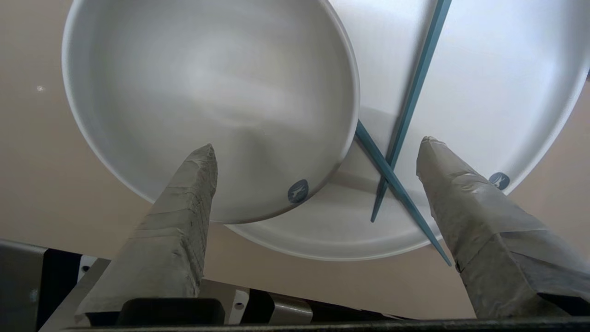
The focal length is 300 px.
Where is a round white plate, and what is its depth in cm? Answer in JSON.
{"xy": [226, 73], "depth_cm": 15.3}
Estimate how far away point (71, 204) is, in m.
0.225
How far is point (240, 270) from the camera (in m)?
0.258
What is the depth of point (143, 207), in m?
0.224
